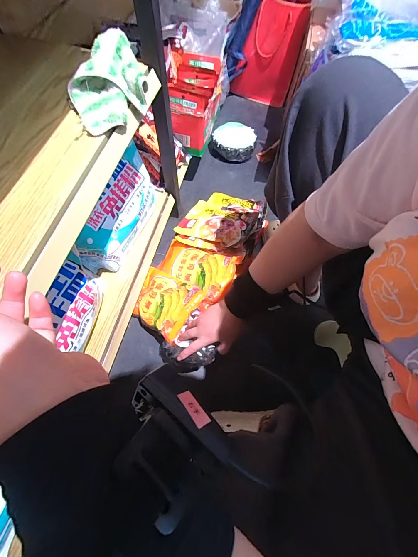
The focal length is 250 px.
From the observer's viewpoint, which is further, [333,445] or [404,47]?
[404,47]

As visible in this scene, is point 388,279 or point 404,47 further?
point 404,47

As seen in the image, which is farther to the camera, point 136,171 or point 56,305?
point 136,171

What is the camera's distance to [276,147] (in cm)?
99.0

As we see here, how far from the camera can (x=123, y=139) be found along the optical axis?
0.40 m

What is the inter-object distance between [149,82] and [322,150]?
1.141 ft

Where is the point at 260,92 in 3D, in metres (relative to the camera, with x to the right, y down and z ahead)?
(0.245, -0.879, 1.193)

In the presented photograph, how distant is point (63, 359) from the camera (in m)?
0.13

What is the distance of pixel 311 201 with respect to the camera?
1.103 ft

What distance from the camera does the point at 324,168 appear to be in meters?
0.38

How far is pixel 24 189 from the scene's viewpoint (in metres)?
0.32

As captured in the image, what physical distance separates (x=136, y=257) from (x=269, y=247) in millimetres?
381

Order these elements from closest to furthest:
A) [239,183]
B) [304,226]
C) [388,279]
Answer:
[388,279]
[304,226]
[239,183]

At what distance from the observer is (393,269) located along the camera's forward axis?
0.636ft

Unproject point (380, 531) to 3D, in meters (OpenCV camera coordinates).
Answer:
(0.123, 0.182, 0.181)

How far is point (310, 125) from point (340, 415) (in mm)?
381

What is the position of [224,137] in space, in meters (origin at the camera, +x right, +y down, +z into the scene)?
(0.059, -0.547, 0.976)

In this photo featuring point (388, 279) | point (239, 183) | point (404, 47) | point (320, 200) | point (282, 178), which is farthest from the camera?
point (239, 183)

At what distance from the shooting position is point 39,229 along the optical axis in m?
0.30

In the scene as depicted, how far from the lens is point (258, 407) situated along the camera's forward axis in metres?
0.63

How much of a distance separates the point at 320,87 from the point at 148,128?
1.609ft

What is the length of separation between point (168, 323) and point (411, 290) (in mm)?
499

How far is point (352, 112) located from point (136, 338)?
64.6 cm
